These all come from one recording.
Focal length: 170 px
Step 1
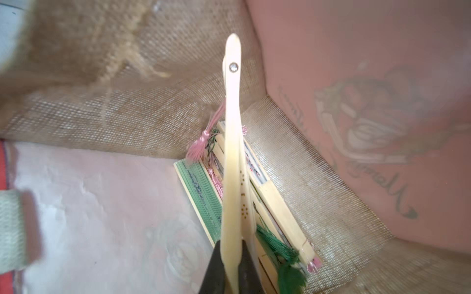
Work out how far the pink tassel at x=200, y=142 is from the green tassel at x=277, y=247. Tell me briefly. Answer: About 17.7 cm apart.
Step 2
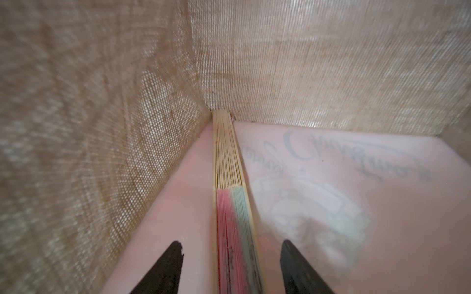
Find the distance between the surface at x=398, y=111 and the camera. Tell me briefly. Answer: It's about 15.9 cm away.
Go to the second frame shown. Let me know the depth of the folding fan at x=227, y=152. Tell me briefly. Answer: Maybe 17.3 cm.
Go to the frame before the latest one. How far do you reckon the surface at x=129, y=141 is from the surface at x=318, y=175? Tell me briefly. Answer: They're about 24.9 cm apart.
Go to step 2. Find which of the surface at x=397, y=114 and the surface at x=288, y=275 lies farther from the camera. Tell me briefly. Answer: The more distant is the surface at x=397, y=114.
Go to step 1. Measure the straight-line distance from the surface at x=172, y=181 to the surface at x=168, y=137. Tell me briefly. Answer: I get 5.9 cm.
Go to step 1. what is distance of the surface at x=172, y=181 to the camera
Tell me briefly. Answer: Looks like 23.6 cm.
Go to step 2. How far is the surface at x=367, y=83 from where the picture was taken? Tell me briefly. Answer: Roughly 15.4 cm.
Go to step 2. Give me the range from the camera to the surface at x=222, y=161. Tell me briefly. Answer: Close to 16.9 cm.
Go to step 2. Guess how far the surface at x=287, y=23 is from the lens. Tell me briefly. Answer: Depth: 14.2 cm.
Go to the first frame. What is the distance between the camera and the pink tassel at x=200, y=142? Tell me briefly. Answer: 25.5 cm or so.
